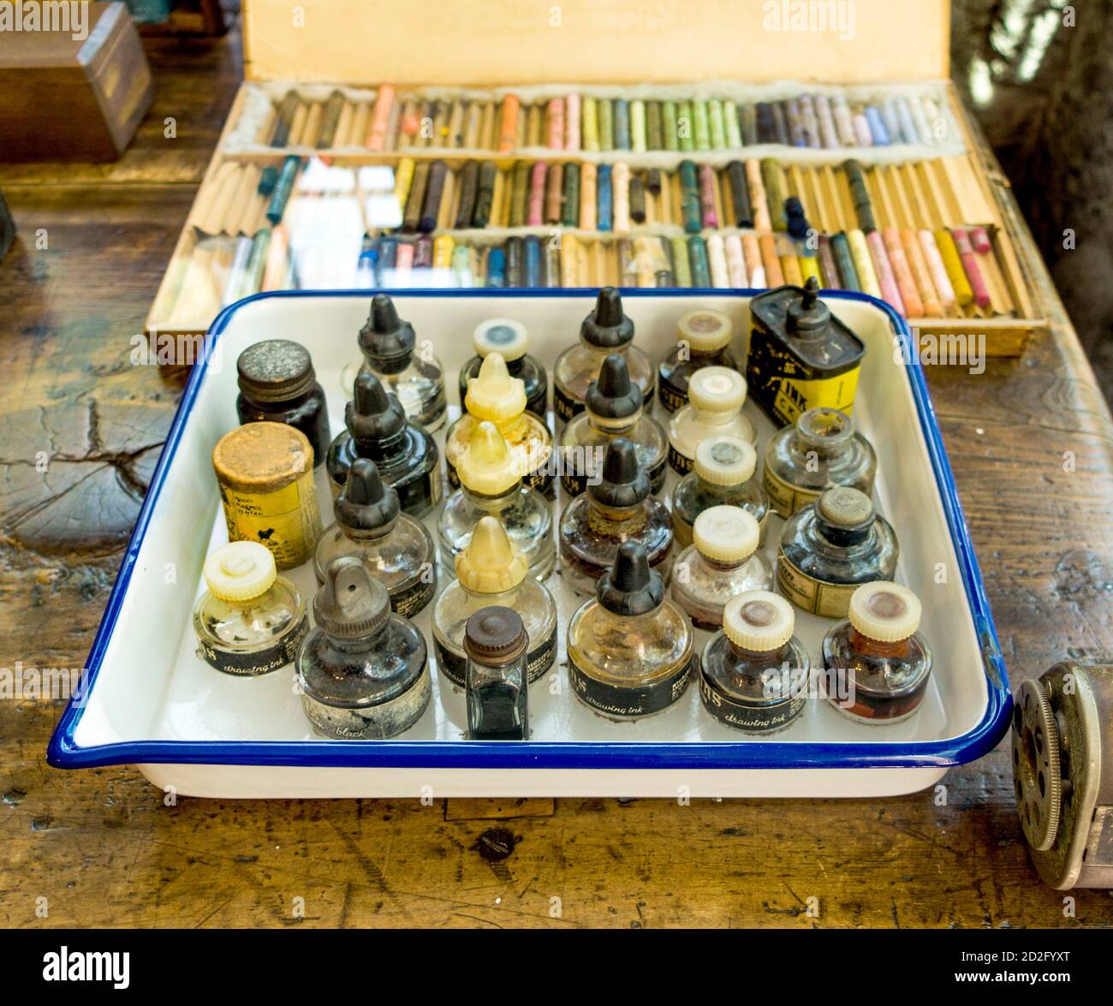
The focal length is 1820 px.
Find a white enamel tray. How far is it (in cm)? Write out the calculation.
Location: (563, 738)
Opposite edges: (110, 611), (984, 598)
Span in pixels = sqrt((984 - 110)^2 + (611 - 598)^2) = 874 px
Real span ≈ 37.1 cm
Distance from the camera = focal length * real span / span in pixels = 1820 * 37.1 / 874 = 77.3 cm
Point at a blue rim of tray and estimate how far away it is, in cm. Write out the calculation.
Location: (555, 749)
Opposite edges: (87, 663), (989, 622)
Span in pixels = sqrt((989 - 87)^2 + (663 - 622)^2) = 903 px
Real span ≈ 35.3 cm
Distance from the camera = focal length * real span / span in pixels = 1820 * 35.3 / 903 = 71.1 cm
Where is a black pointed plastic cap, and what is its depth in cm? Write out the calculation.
Location: (630, 583)
Opposite edges: (627, 615), (634, 542)
Span in pixels = sqrt((634 - 627)^2 + (615 - 542)^2) = 73 px
Real span ≈ 2.9 cm
Distance from the camera = focal length * real span / span in pixels = 1820 * 2.9 / 73 = 72.3 cm
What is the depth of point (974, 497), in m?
0.91
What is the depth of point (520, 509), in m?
0.83
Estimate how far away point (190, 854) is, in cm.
74.2
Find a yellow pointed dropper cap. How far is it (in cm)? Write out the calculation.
Location: (491, 560)
Opposite edges: (486, 518), (494, 593)
Span in pixels = sqrt((494 - 486)^2 + (593 - 518)^2) = 75 px
Real span ≈ 3.1 cm
Distance from the camera = focal length * real span / span in pixels = 1820 * 3.1 / 75 = 75.2 cm
